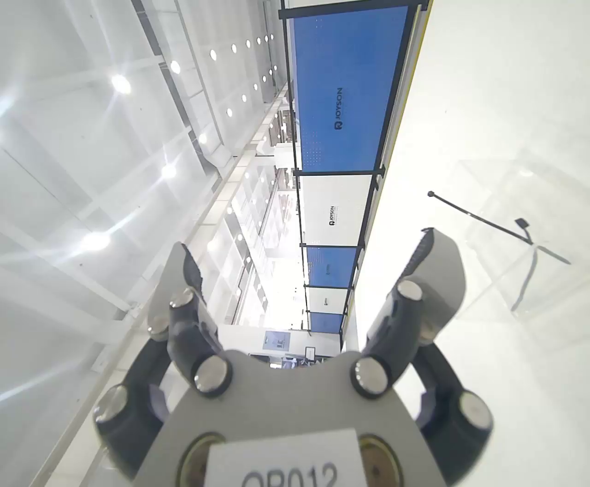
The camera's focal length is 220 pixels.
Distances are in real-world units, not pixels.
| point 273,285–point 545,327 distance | 24.0 ft |
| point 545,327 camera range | 0.5 ft |
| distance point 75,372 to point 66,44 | 19.0 ft |
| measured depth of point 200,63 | 17.9 ft |
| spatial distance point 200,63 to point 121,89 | 8.4 ft |
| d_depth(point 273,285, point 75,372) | 10.3 ft |
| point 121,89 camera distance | 12.5 ft |
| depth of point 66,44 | 9.8 ft |
